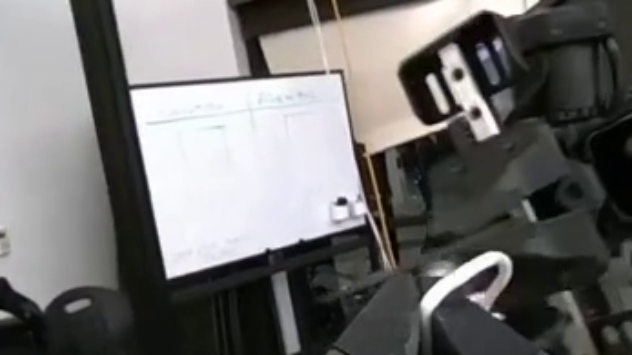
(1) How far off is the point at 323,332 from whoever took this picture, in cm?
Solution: 353.9 centimeters.
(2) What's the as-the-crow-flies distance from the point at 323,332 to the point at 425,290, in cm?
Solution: 356.5 centimeters.
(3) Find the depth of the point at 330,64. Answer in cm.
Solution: 355.7 centimeters.
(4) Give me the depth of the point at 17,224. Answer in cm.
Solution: 283.8 centimeters.
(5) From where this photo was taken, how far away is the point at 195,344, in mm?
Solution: 2860 millimeters.
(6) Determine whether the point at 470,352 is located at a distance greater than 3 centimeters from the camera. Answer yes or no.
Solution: Yes.
